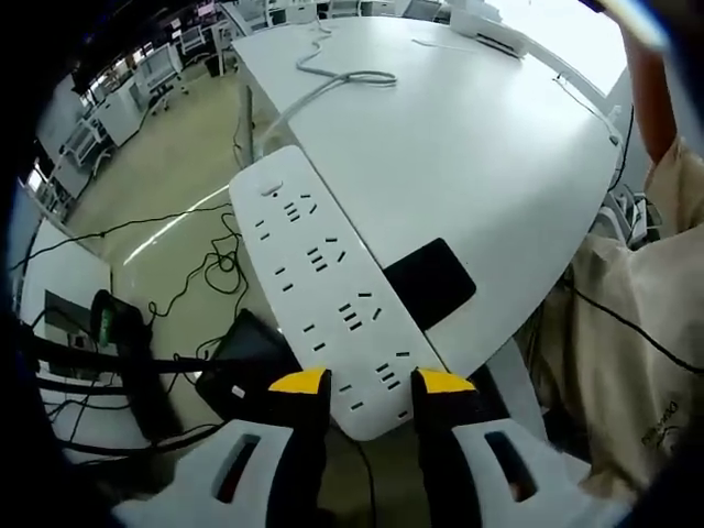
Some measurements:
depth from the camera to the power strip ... 13.8cm
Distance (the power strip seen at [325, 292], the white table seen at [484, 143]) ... 24.5cm
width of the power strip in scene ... 7.2cm
